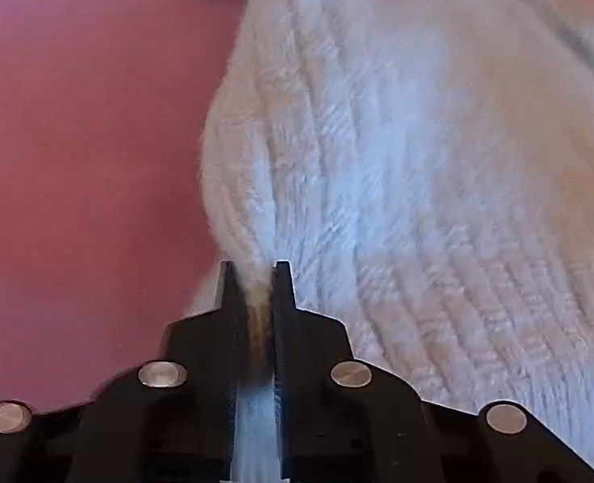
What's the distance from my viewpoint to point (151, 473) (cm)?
~6.6 cm
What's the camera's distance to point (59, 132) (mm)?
~167 mm
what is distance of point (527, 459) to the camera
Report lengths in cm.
~6.4 cm
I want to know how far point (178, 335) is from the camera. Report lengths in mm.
~93 mm
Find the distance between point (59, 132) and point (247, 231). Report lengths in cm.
~9.1 cm
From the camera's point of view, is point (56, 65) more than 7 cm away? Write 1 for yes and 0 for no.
1
